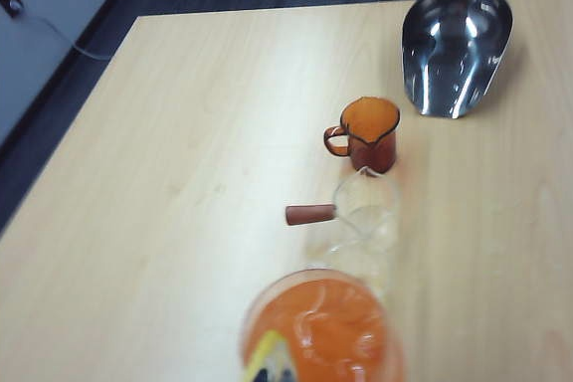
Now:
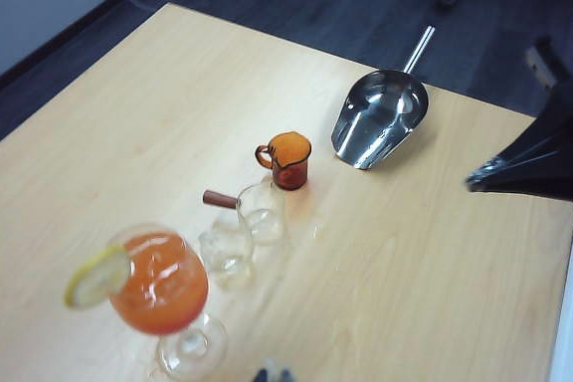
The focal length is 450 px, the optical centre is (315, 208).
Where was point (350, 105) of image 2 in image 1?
[411, 49]
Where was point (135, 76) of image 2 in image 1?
[134, 106]
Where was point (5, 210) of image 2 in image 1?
[37, 319]
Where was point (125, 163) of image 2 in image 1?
[164, 210]
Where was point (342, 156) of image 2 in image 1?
[429, 110]
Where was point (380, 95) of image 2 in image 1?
[439, 23]
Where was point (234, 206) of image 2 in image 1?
[330, 215]
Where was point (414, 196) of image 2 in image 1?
[541, 127]
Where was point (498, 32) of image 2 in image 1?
out of view
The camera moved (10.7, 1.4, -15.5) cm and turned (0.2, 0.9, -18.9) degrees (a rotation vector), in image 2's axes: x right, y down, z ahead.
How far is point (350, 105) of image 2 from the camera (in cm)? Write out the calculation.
Same point in image 1: (411, 49)
Lens distortion: small
With the camera's turn undone = (411, 49) rotated by (-0.2, -0.9, 18.9) degrees = (449, 90)
Disparity in x = 449 − 350 = 99 px
Pixels from centre = 449 − 315 = 134 px
Depth = (focal length × move right − pixels from centre × move ahead) / disparity = (450 × 10.7 − 134 × (-15.5)) / 99 = (4815 − (-2077)) / 99 = 6892 / 99 = 69.6 cm
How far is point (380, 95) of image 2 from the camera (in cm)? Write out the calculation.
Same point in image 1: (439, 23)
Lens distortion: small
With the camera's turn undone = (439, 23) rotated by (-0.2, -0.9, 18.9) degrees = (484, 74)
Disparity in x = 484 − 380 = 104 px
Pixels from centre = 484 − 315 = 169 px
Depth = (focal length × move right − pixels from centre × move ahead) / disparity = (450 × 10.7 − 169 × (-15.5)) / 104 = (4815 − (-2619.5)) / 104 = 7434.5 / 104 = 71.5 cm
